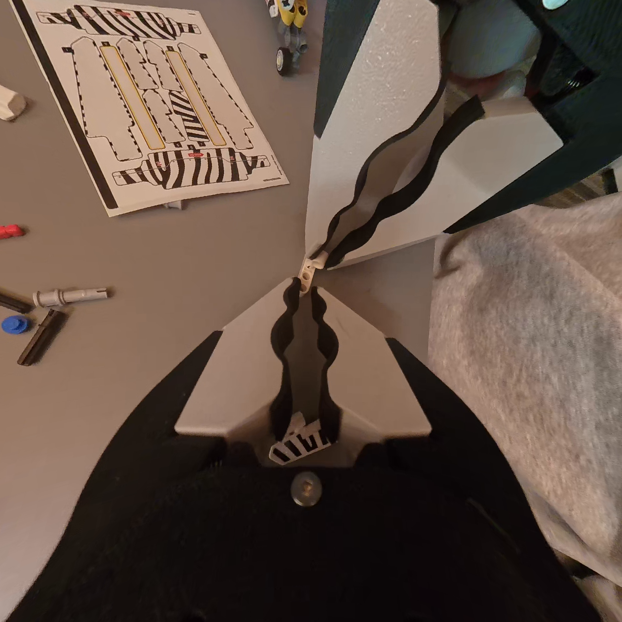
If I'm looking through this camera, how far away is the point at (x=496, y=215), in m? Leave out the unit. 0.09
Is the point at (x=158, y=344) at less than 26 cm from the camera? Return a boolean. True
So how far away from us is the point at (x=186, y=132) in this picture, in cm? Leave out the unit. 16
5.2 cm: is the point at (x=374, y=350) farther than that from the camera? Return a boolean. True
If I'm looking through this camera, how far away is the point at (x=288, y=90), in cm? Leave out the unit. 20
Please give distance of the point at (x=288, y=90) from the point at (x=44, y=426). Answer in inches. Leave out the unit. 10
